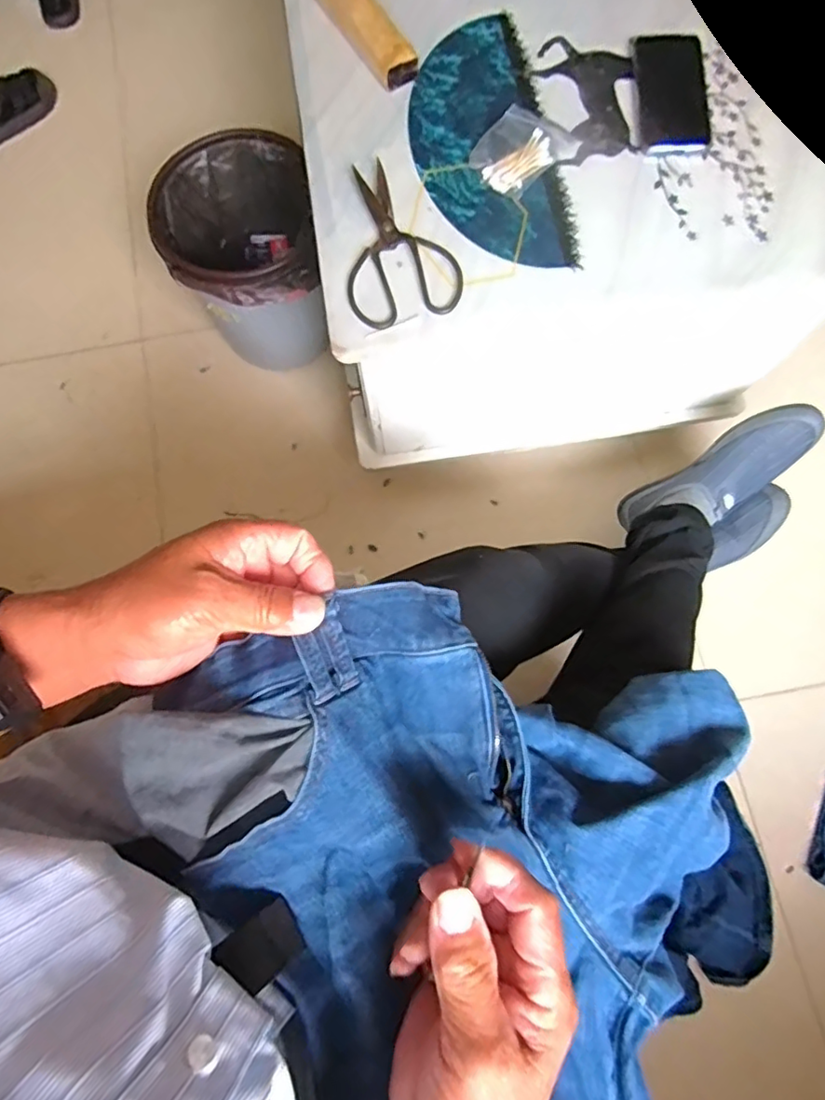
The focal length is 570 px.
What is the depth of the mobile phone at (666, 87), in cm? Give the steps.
Opposite edges: (666, 34), (676, 153)
Physical size across the view ≈ 13.5 cm
Size in the image = √((676 − 666)² + (153 − 34)²) = 119 px
Distance = focal length × physical size ÷ size in the image = 570 × 13.5 ÷ 119 = 64.7 cm
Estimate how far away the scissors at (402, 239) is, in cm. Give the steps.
Opposite edges: (378, 158), (378, 331)
Physical size across the view ≈ 17.9 cm
Size in the image = 331 − 158 = 173 px
Distance = focal length × physical size ÷ size in the image = 570 × 17.9 ÷ 173 = 59.0 cm
